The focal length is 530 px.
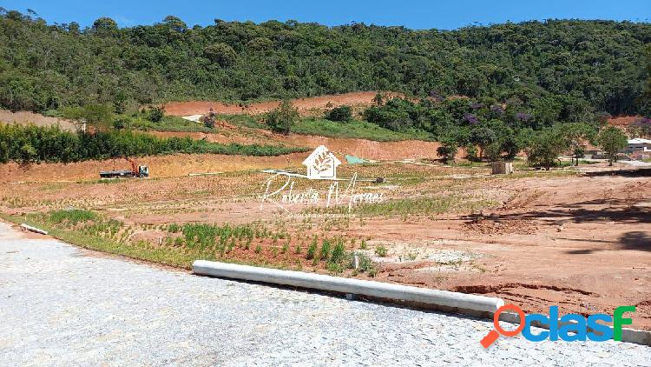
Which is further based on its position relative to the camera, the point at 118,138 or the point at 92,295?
the point at 118,138

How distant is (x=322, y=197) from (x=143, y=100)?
4453cm

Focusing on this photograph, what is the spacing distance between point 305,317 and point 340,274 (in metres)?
2.59

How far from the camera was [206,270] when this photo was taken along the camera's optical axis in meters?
9.60

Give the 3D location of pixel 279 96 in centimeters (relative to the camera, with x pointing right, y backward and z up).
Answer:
(-661, -7644, 1252)

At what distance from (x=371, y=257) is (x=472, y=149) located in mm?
47716

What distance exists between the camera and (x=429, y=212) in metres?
18.2

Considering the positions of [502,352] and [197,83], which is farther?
[197,83]

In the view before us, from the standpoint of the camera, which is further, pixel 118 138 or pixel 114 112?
pixel 114 112

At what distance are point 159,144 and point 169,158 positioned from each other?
2.53 m

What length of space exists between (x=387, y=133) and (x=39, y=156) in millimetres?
40462

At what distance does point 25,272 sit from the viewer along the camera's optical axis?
34.5 ft

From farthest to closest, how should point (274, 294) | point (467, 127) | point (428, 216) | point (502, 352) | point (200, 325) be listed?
point (467, 127), point (428, 216), point (274, 294), point (200, 325), point (502, 352)

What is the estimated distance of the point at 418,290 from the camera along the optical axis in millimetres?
7098

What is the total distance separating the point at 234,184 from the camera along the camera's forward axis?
34375 mm

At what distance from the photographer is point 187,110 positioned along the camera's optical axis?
65500 millimetres

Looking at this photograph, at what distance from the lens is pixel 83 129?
44875 millimetres

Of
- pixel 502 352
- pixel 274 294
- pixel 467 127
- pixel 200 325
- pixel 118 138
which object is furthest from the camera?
pixel 467 127

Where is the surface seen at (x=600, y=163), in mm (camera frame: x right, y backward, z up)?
(25619, -49156, 1821)

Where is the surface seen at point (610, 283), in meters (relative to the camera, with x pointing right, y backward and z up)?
(4.02, -7.43, -1.41)

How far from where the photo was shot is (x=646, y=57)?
3055 centimetres

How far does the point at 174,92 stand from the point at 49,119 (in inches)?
914

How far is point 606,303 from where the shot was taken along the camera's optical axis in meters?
6.77
